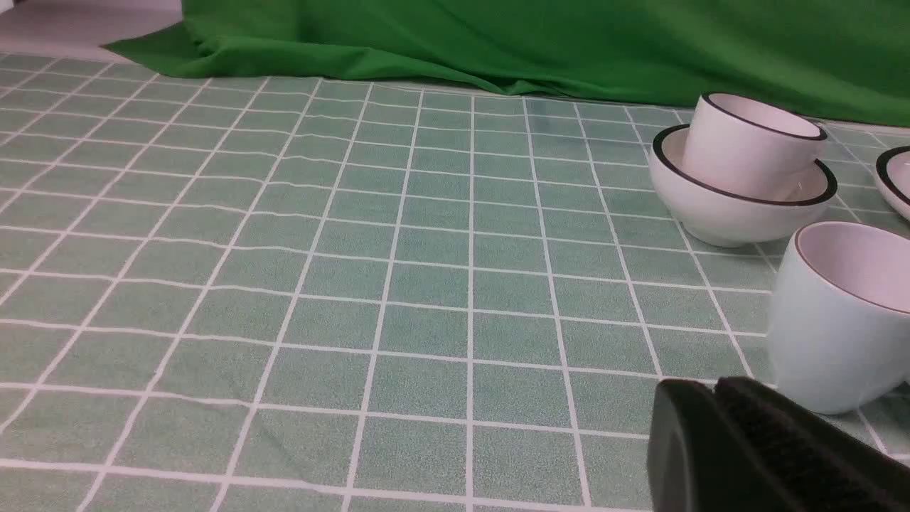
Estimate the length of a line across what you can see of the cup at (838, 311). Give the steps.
True size ≈ 9.1 cm
Opposite edges: (838, 222), (838, 413)
Apparent size = 413 - 222 = 191 px
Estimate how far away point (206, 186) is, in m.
0.43
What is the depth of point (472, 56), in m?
0.61
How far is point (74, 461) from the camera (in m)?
0.25
